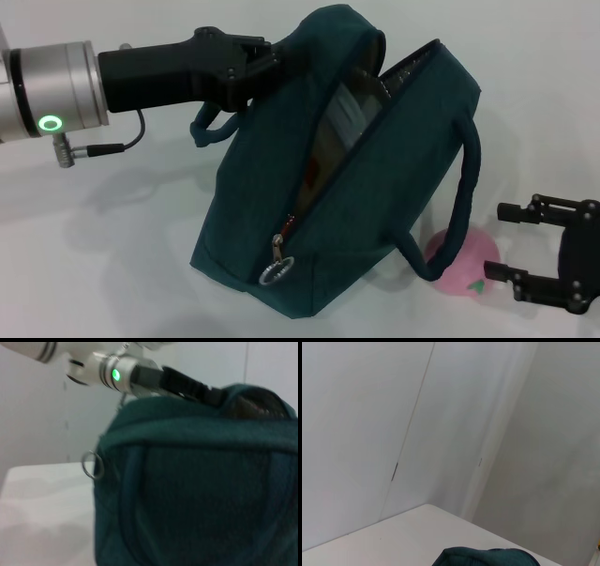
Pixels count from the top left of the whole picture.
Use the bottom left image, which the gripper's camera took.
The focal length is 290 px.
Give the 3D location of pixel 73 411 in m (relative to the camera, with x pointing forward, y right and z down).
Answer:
(1.452, -0.375, -0.211)

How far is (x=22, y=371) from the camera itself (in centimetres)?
133.8

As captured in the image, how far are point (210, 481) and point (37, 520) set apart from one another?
33.4 cm

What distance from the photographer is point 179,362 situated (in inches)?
42.86

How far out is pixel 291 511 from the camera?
0.27m

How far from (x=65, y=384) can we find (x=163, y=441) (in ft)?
4.10

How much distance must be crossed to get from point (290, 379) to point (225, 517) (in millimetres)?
484

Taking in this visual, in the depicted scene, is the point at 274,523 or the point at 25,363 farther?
the point at 25,363

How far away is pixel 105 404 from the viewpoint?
1.48 m

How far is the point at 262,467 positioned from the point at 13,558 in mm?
327

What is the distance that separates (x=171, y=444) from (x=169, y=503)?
59 mm

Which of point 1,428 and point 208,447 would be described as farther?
point 1,428

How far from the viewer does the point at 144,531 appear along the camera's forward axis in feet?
0.95

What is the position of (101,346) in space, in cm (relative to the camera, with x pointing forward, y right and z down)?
(53.4, -8.6, -19.5)

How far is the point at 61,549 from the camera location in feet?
1.34

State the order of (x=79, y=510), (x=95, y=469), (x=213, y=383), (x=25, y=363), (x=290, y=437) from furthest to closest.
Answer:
(x=25, y=363)
(x=213, y=383)
(x=79, y=510)
(x=95, y=469)
(x=290, y=437)

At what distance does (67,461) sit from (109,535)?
4.231 ft

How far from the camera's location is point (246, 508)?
0.889 ft

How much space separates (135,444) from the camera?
0.27 meters

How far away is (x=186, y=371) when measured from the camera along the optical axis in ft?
3.42

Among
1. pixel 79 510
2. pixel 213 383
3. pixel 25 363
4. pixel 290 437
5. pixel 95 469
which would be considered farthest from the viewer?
pixel 25 363

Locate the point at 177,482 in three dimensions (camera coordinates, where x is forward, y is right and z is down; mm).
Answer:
(271, 27, 27)

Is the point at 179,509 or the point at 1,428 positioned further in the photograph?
the point at 1,428
